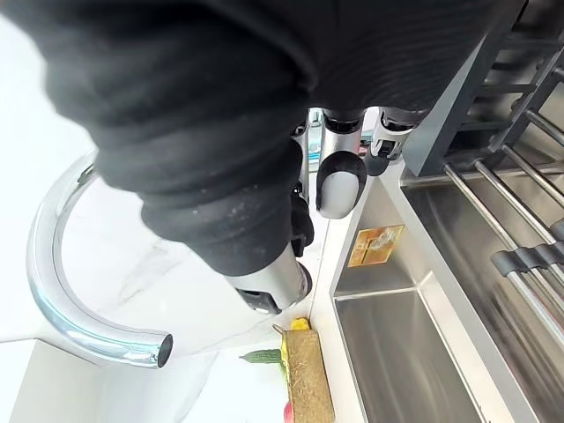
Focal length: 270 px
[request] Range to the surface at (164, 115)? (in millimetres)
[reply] 39 millimetres
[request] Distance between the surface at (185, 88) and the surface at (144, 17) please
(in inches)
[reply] 0.4 inches
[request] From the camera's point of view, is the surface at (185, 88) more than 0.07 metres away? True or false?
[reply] false
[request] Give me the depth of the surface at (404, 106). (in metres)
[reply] 0.083 metres
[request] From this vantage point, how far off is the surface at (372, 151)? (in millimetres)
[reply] 146 millimetres
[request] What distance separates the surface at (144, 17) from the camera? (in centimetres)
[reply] 3.4 centimetres
